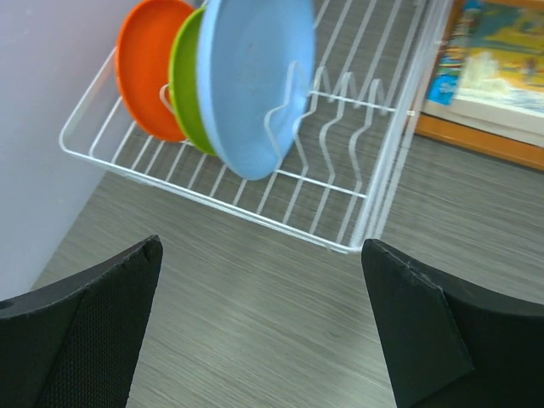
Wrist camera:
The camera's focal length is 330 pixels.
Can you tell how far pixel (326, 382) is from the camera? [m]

roughly 0.314 metres

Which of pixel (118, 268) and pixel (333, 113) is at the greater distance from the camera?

pixel (333, 113)

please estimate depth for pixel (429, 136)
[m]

roughly 0.361 metres

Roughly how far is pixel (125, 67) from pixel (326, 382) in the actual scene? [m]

roughly 0.359 metres

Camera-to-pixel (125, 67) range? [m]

roughly 0.321 metres

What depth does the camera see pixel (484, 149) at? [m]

roughly 0.341 metres

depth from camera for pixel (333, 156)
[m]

roughly 0.388 metres

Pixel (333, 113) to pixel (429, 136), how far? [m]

roughly 0.113 metres

